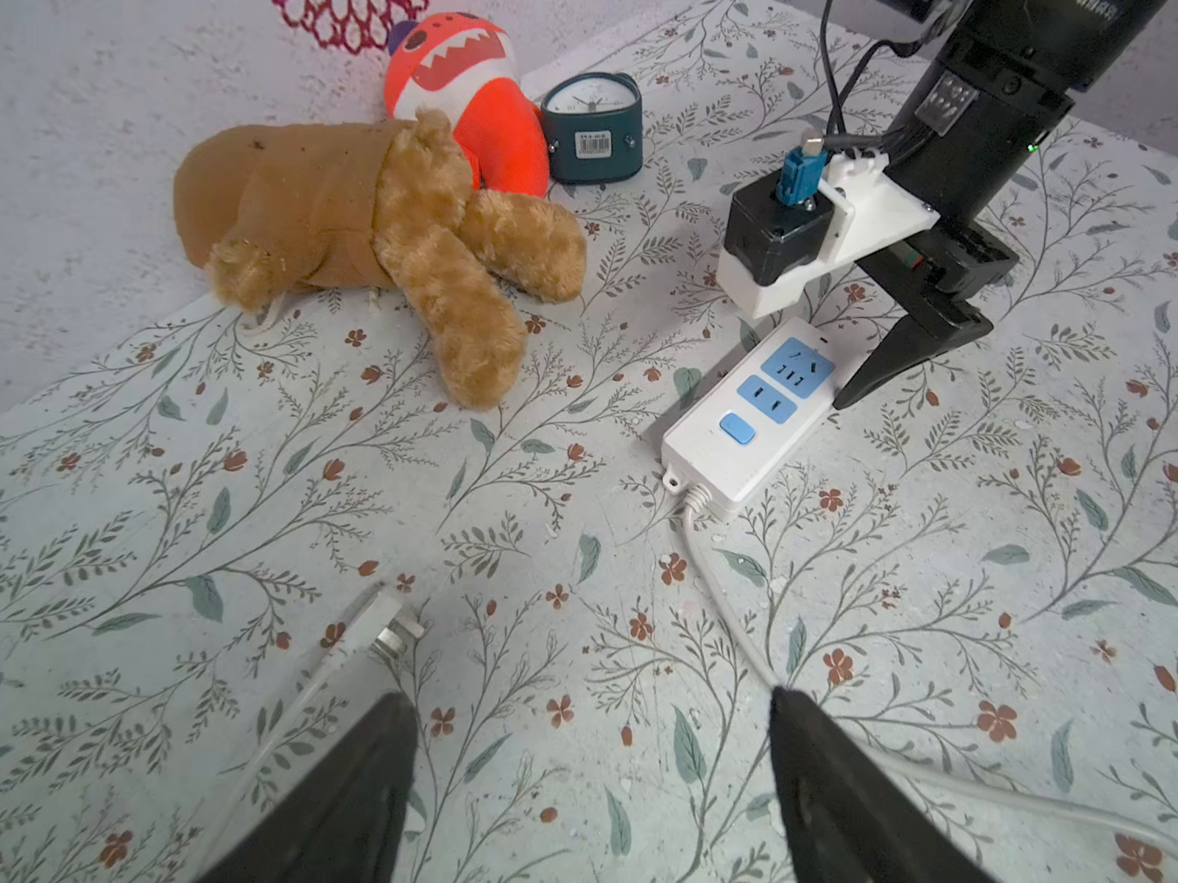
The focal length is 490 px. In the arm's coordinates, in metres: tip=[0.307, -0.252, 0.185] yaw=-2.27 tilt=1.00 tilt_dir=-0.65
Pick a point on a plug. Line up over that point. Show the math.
Plug: at (385, 624)
Going straight down, the gripper lands at: (638, 732)
Error right in the picture ≈ -0.132 m
Error up in the picture ≈ 0.048 m
Picture right, in the arm's axes = (cos(yaw), sin(yaw)) = (cos(-2.27), sin(-2.27)) = (-0.644, -0.765)
Picture up, in the arm's axes = (-sin(yaw), cos(yaw)) = (0.765, -0.644)
Move = error right × picture right + error up × picture up = -0.132 × (-0.644, -0.765) + 0.048 × (0.765, -0.644) = (0.122, 0.070) m
New position = tip + move = (0.307, -0.252) + (0.122, 0.070) = (0.429, -0.182) m
Distance to move = √(0.122² + 0.070²) = 0.141 m
Already lined up (within 0.02 m)? 0.141 ≥ 0.02, so no
